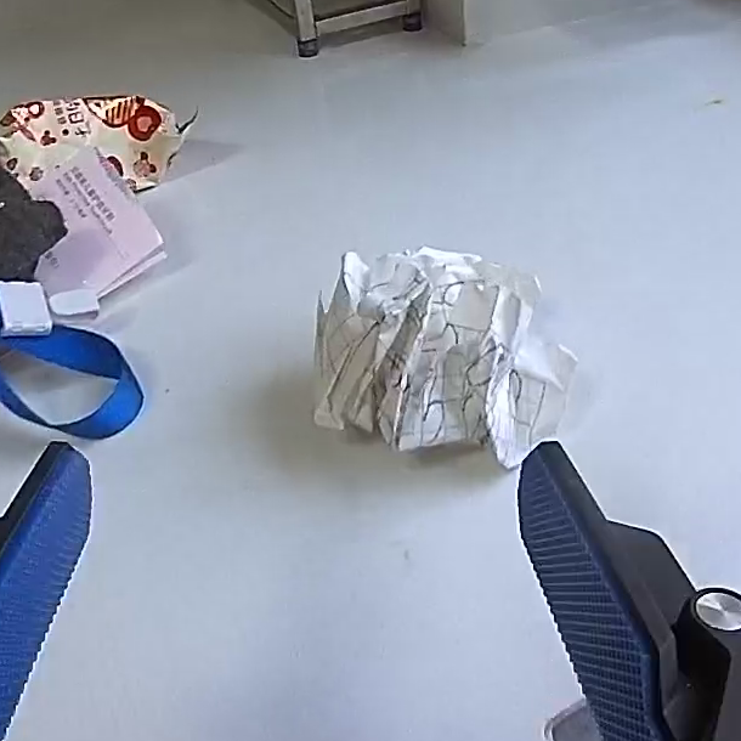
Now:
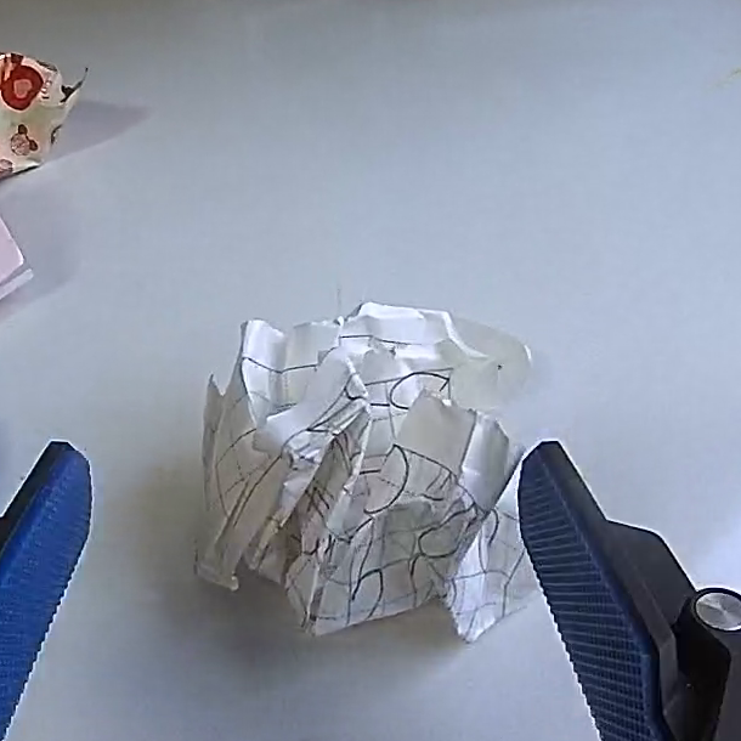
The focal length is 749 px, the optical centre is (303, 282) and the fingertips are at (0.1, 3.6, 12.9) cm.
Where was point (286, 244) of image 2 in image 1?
[359, 231]
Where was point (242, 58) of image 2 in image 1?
[312, 108]
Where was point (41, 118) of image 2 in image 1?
[161, 147]
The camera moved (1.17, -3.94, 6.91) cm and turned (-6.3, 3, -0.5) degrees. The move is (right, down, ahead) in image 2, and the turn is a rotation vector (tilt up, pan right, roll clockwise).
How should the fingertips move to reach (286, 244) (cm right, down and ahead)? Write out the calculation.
In image 1: (359, 231)
Lens distortion: small
Without the rotation = (359, 231) rotated by (6.3, -3, 0.5) degrees = (321, 148)
Parallax in y = 148 - 244 = -96 px
Pixels from centre = 148 - 282 = -134 px
Depth = (focal length · move down - pixels from centre · move ahead) / parallax = (749 · (-3.94) - (-134) · 6.91) / (-96) = (-2951.06 - (-925.94)) / (-96) = -2025.12 / (-96) = 21.1 cm
Right of the camera = (x - centre x) · depth / focal length = (286 - 303) · 21.1 / 749 = -0.5 cm
Down from the camera = (y - centre y) · depth / focal length = (244 - 282) · 21.1 / 749 = -1.1 cm
From the fingertips = (right, down, depth) - fingertips = (-0.5, -1.1, 21.1) - (0.1, 3.6, 12.9) = (-0.6, -4.7, 8.2) cm
Would the fingertips close on that exact spot? no
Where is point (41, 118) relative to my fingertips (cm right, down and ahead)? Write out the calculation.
In image 1: (161, 147)
Lens distortion: too large to triangulate
Depth by eye ≈ 24.8 cm
Right of the camera ≈ -9.2 cm
Down from the camera ≈ -5.8 cm
From the fingertips = (right, down, depth) - fingertips = (-9.2, -5.8, 24.8) - (0.1, 3.6, 12.9) = (-9.3, -9.4, 11.9) cm
Would the fingertips close on that exact spot? no
